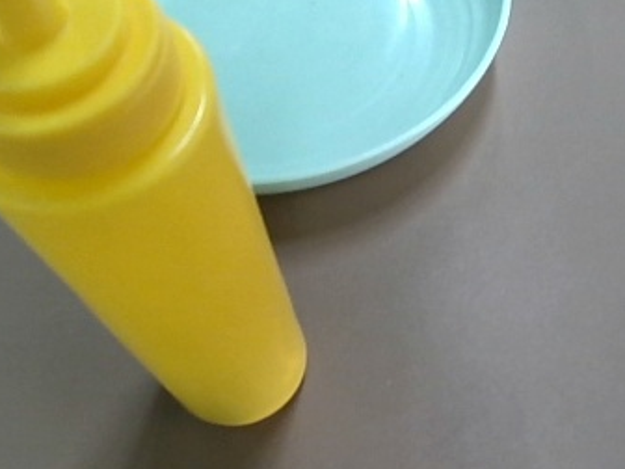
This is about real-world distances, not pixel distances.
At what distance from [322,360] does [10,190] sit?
141 millimetres

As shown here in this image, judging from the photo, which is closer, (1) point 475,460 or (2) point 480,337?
(1) point 475,460

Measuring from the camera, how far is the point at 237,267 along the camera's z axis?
0.534ft

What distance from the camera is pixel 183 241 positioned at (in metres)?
0.141

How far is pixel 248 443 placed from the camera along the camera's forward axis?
0.233 metres

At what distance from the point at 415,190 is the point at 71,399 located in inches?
5.75

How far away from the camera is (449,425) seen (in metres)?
0.227

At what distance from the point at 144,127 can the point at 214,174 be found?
21 millimetres

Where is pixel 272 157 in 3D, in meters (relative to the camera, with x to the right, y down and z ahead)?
(-0.015, -0.029, 0.282)

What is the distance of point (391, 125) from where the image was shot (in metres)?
0.279

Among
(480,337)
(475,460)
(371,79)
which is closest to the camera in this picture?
(475,460)

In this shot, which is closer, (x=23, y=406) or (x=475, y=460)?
(x=475, y=460)

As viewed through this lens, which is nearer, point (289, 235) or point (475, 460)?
point (475, 460)

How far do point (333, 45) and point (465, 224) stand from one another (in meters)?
0.103

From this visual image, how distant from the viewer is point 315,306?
10.14 inches

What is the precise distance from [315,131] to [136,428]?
0.131 metres

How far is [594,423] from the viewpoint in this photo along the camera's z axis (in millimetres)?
221

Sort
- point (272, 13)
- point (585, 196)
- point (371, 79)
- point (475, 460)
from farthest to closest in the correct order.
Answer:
1. point (272, 13)
2. point (371, 79)
3. point (585, 196)
4. point (475, 460)

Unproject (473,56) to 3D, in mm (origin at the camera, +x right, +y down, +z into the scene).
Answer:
(63, -69, 286)

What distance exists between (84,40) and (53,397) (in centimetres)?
17.0

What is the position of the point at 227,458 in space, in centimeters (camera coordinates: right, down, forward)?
(-2.8, 7.3, 23.1)

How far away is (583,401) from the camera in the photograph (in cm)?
22.5

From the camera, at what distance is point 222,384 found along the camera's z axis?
202mm
